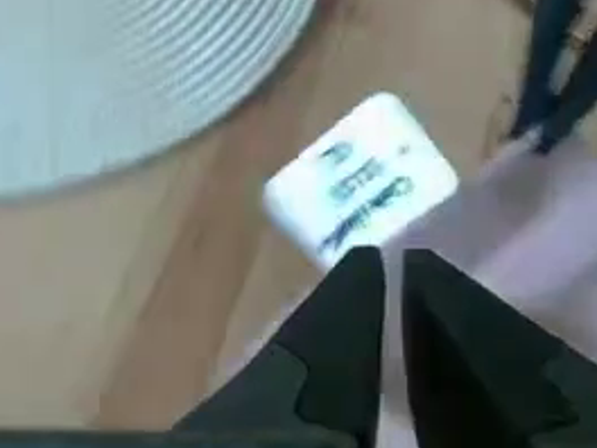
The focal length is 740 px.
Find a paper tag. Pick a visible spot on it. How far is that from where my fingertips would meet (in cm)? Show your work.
Where the fingertips would meet: at (389, 284), depth ≈ 11.0 cm
Paper tag: at (365, 182), depth ≈ 21.0 cm
Forward = object depth - fingertip depth = 21.0 - 11.0 = 10.0 cm
Right of the fingertips ≈ 0.2 cm
Down from the fingertips ≈ -1.2 cm
Distance = √(forward² + right² + down²) = √(10.0² + 0.2² + (-1.2)²) = 10.1 cm
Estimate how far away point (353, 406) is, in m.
0.06
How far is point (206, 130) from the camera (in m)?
0.29
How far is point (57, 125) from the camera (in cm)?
27.0
